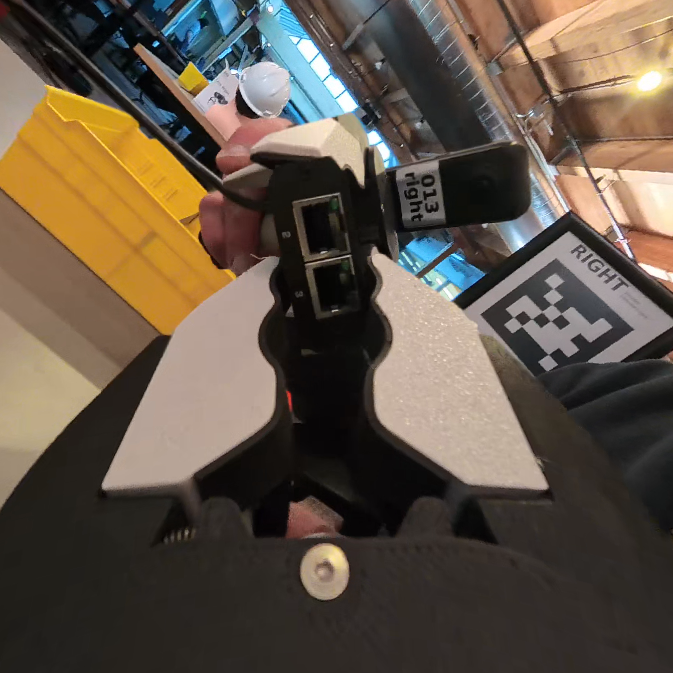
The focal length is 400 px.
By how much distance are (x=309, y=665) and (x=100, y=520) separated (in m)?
0.035

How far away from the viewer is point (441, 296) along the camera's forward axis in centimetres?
10.5

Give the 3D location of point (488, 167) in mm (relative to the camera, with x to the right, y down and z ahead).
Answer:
(87, -98, 220)

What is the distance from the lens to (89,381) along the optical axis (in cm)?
30.2

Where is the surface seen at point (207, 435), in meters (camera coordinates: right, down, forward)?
(-0.022, 0.016, 0.072)

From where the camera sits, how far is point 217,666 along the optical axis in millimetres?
46

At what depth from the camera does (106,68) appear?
4469 millimetres

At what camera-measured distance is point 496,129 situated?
375.4cm

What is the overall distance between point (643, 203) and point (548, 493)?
4971 mm

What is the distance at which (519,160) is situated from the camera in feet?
0.695

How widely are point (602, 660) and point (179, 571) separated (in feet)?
0.156

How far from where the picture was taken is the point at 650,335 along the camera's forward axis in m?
0.593

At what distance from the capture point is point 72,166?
1.118 feet

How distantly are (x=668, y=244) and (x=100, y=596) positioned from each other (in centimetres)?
513.5

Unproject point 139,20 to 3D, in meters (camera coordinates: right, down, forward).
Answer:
(-2.004, -3.253, 3.697)

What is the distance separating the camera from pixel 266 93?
151.0 cm
